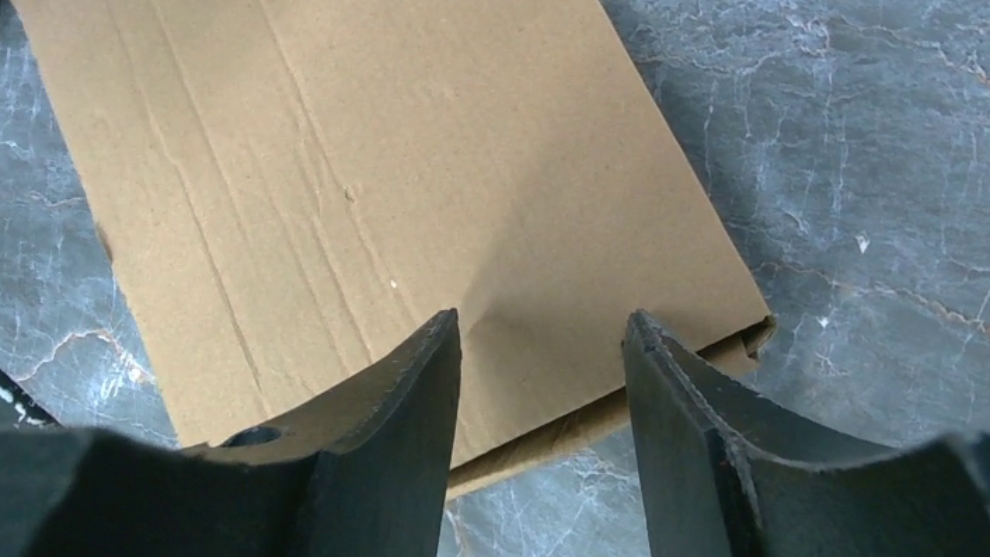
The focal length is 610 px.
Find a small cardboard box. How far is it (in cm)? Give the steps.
Position in the image: (375, 148)
Endpoints: (112, 262), (630, 62)
Size in pixels = √((630 - 112)² + (262 - 62)²) = 555 px
Actual size ≈ 16.4 cm
Distance = focal length · actual size / size in pixels = 610 · 16.4 / 555 = 18.0 cm
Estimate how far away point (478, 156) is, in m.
0.163
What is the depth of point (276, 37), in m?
0.177
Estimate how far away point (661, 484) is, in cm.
10.3
